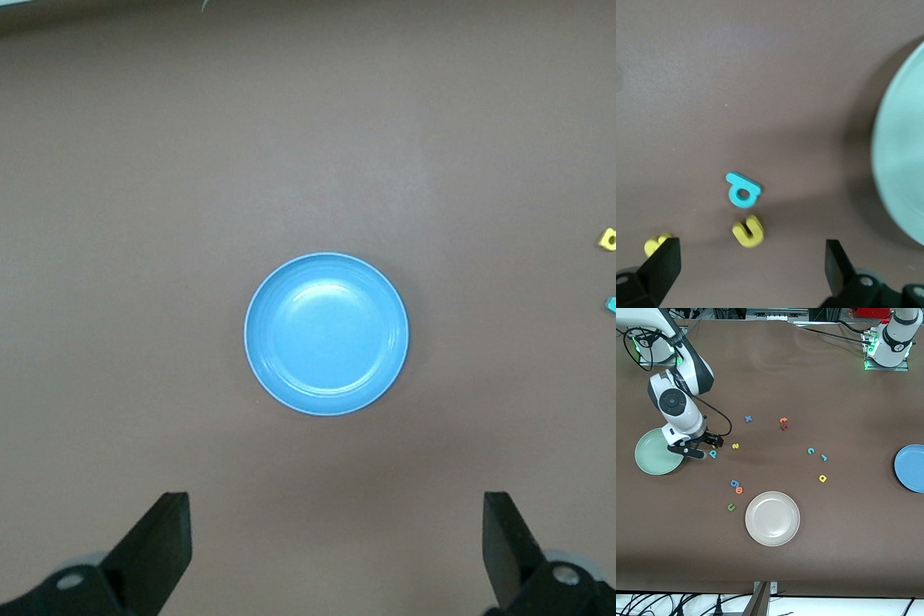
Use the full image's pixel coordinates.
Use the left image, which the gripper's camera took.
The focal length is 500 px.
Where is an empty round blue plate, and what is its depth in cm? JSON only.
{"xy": [328, 333], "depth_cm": 61.8}
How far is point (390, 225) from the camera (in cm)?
62.0
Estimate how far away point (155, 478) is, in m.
0.630
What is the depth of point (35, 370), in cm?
61.7
